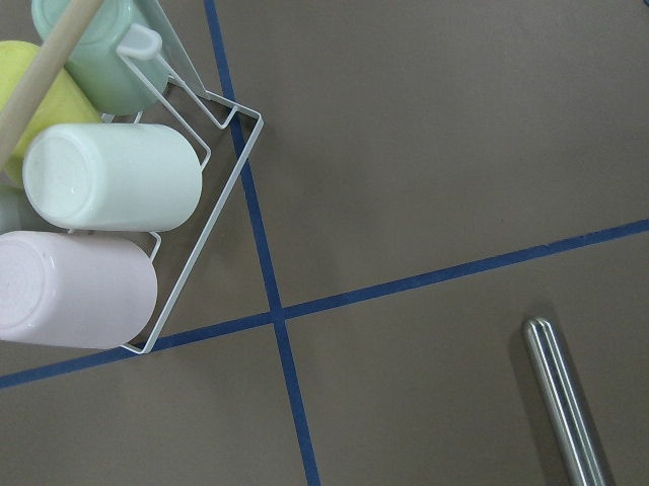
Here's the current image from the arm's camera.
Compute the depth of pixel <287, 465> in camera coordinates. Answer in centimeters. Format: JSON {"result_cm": 37.0}
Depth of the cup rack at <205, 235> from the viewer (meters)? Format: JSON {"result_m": 0.404}
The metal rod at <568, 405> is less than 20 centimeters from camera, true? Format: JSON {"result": false}
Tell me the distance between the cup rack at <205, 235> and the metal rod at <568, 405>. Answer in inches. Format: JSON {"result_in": 12.5}
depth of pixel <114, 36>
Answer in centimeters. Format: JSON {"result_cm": 27.2}
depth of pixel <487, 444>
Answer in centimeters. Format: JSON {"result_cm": 36.9}
